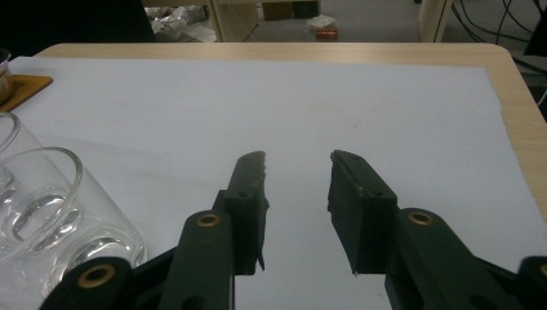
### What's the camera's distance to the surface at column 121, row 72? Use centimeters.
39.6 cm

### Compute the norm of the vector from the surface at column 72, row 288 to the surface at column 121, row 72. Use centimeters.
41.2 cm

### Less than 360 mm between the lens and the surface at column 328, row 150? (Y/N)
Y

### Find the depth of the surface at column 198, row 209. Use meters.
0.214 m

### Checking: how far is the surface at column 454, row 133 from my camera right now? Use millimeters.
233 mm

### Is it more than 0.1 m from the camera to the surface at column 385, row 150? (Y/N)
Y

